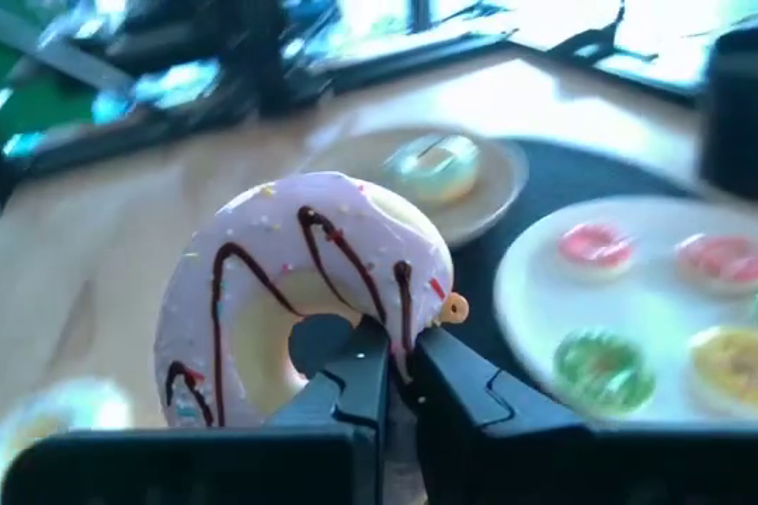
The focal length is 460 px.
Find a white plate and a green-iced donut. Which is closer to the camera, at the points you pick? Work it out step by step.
White plate: pixel (647, 306), depth ≈ 28.1 cm
Green-iced donut: pixel (604, 376), depth ≈ 22.9 cm
Depths: 22.9 < 28.1
Answer: green-iced donut
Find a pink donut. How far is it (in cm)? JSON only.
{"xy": [594, 246], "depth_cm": 30.4}
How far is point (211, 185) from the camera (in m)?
0.50
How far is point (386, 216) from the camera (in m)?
0.10
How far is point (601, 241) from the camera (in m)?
0.31
